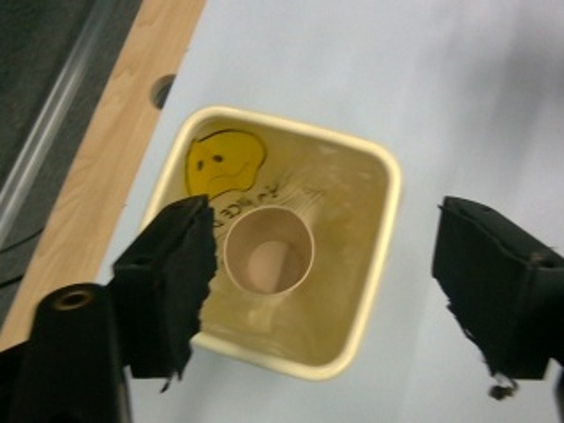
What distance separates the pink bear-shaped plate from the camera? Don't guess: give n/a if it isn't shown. n/a
